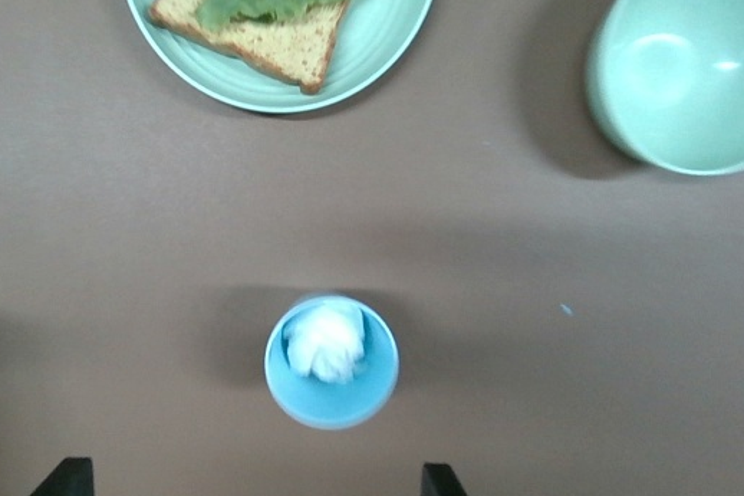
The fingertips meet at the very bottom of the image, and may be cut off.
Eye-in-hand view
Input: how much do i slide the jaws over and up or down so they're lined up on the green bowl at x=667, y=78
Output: Right: 10.1 inches, then up: 7.0 inches
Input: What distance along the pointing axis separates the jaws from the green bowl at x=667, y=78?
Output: 8.5 inches
